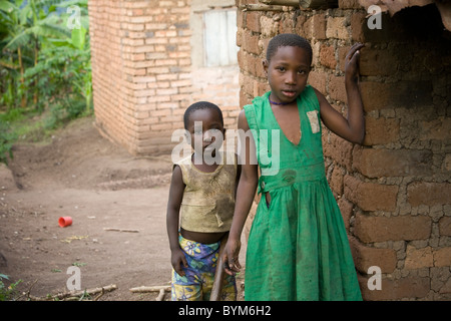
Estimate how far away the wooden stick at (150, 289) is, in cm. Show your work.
Edge pixels: (129, 289), (170, 288)
Actual size: about 30.9 cm
Size in the image = sqrt((170 - 129)^2 + (289 - 288)^2) = 41 px
Focal length: about 590 px
Depth = focal length * actual size / size in the image = 590 * 30.9 / 41 = 444.7 cm
